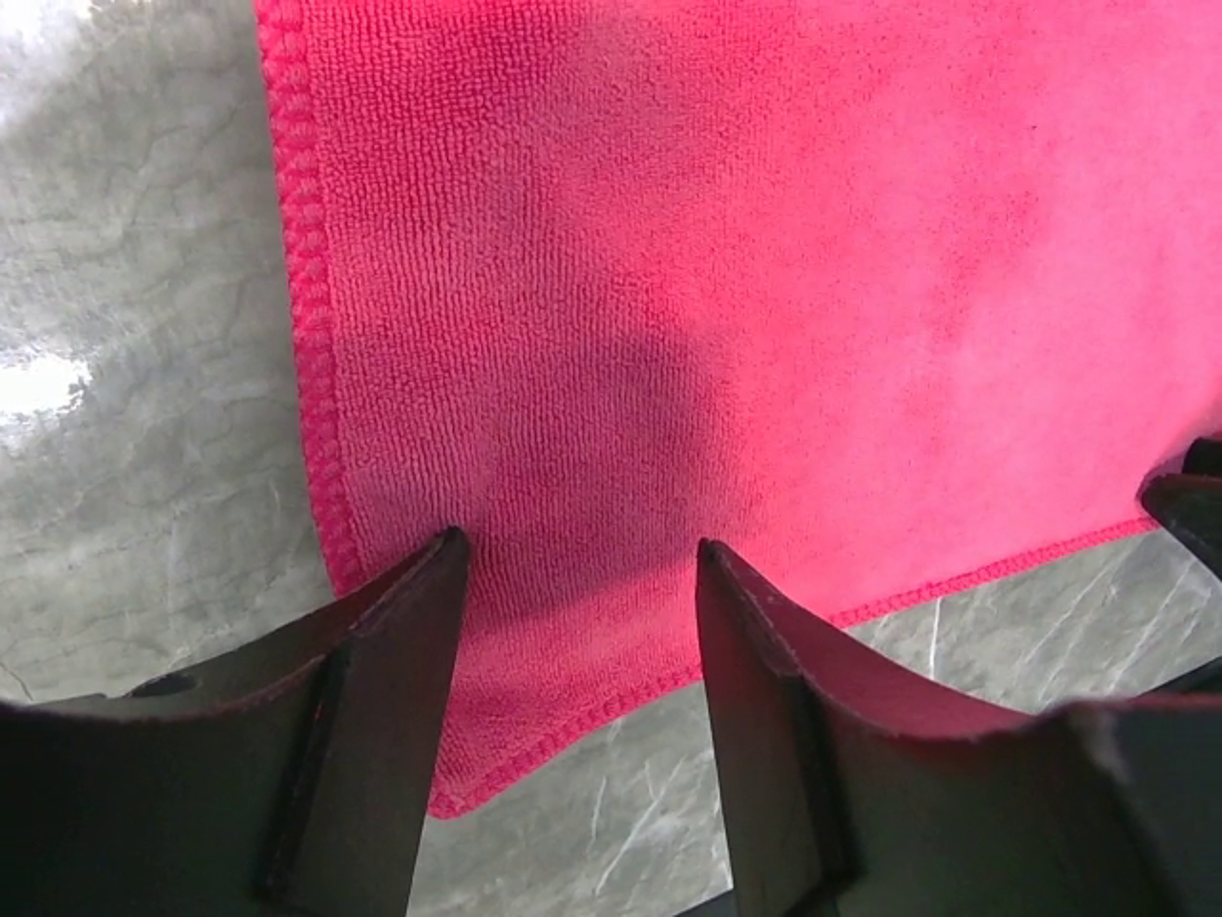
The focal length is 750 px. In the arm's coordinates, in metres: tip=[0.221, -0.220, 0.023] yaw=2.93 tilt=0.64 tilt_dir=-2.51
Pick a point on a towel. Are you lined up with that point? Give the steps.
Towel: pixel (764, 287)
Spot straight below the gripper: (564, 535)
Gap right in the image ≈ 0.044 m
Gap up in the image ≈ 0.048 m
Image right, in the arm's axes = (cos(yaw), sin(yaw)) = (cos(2.93), sin(2.93)) = (-0.978, 0.210)
Image up, in the arm's axes = (-sin(yaw), cos(yaw)) = (-0.210, -0.978)
Move = gap right × image right + gap up × image up = 0.044 × (-0.978, 0.210) + 0.048 × (-0.210, -0.978) = (-0.053, -0.038) m
Goal = tip + move = (0.221, -0.220) + (-0.053, -0.038) = (0.168, -0.258) m
Distance to move = √((-0.053)² + (-0.038)²) = 0.065 m
Lined up (within 0.02 m)? 0.065 ≥ 0.02, so no
